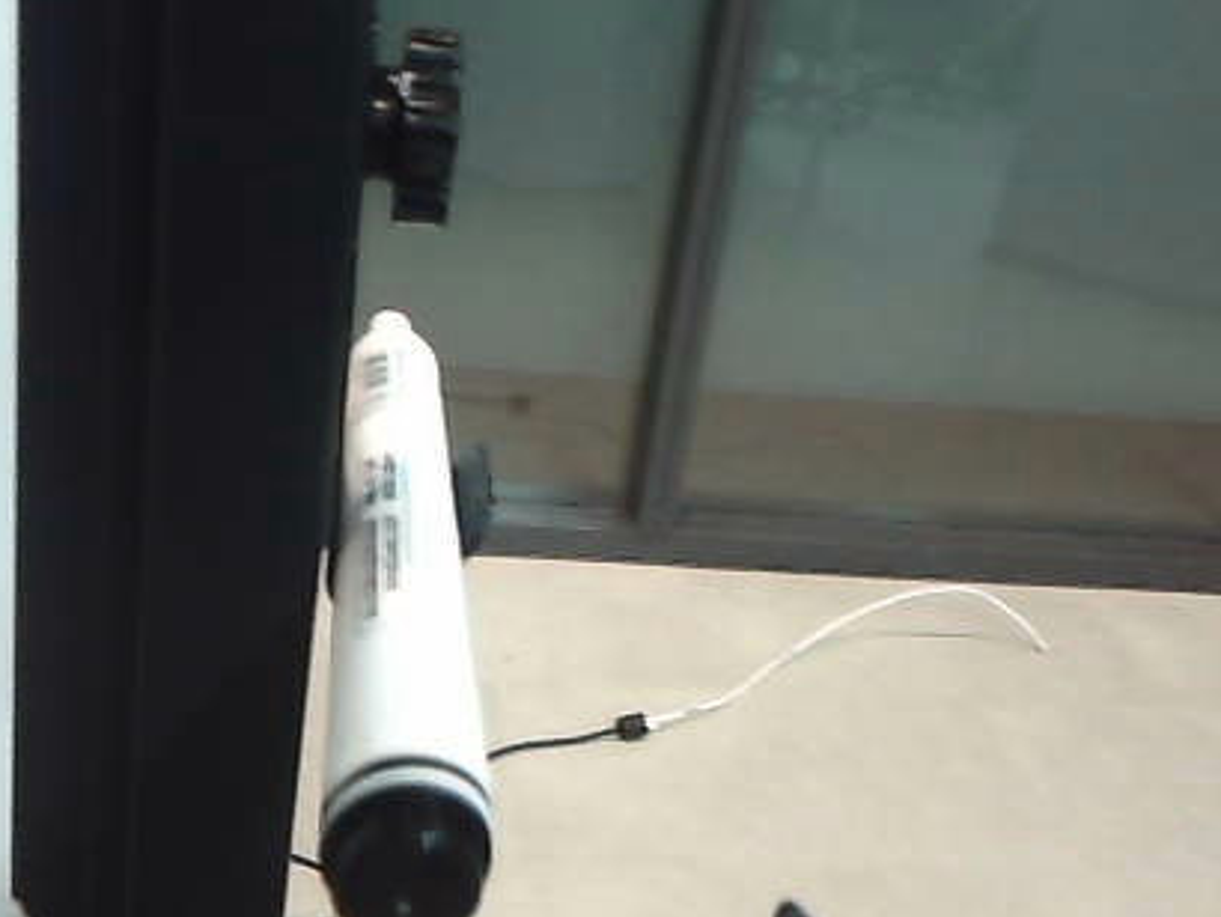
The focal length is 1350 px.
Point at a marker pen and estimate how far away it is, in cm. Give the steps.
Pixel: (397, 647)
Endpoints: (332, 629), (469, 629)
Span in the image = 469 - 332 = 137 px
Actual span ≈ 1.4 cm
Distance from the camera = focal length * actual span / span in the image = 1350 * 1.4 / 137 = 13.8 cm
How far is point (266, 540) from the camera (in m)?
0.153
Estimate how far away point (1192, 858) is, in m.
1.504
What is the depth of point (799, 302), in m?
1.839
